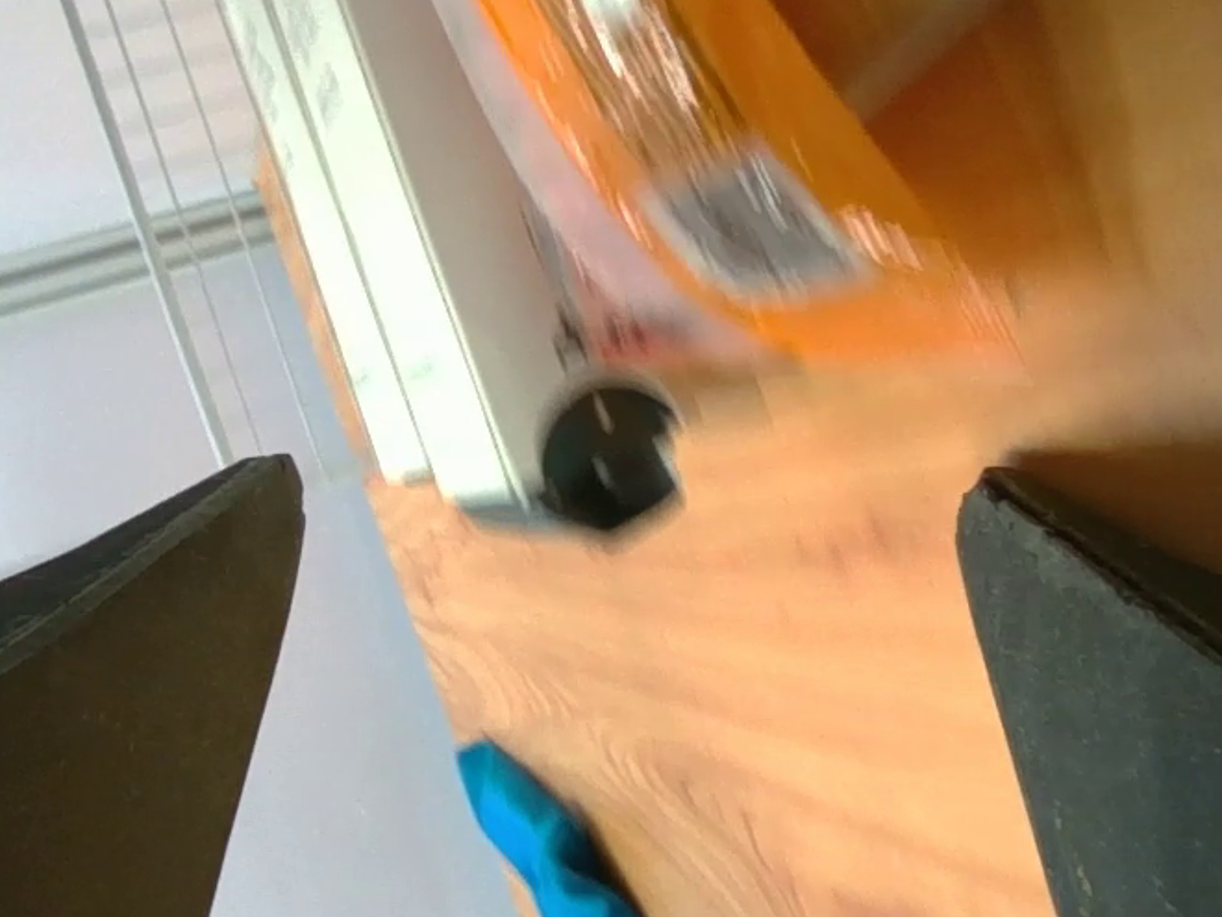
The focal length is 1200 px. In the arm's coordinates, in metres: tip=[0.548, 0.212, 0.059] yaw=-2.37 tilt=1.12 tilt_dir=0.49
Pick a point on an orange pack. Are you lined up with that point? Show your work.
Orange pack: at (735, 215)
Spot straight below the gripper: (896, 394)
Error right in the picture ≈ 0.010 m, after correcting for the viewing angle (in raw pixels, the point is left of the landing spot)
Error up in the picture ≈ 0.042 m
Picture right, in the arm's axes = (cos(yaw), sin(yaw)) = (cos(-2.37), sin(-2.37)) = (-0.717, -0.697)
Picture up, in the arm's axes = (-sin(yaw), cos(yaw)) = (0.697, -0.717)
Move = error right × picture right + error up × picture up = 0.010 × (-0.717, -0.697) + 0.042 × (0.697, -0.717) = (0.022, -0.037) m
Goal = tip + move = (0.548, 0.212) + (0.022, -0.037) = (0.570, 0.175) m
Distance to move = √(0.022² + (-0.037)²) = 0.043 m
Lined up (within 0.02 m)? 0.043 ≥ 0.02, so no
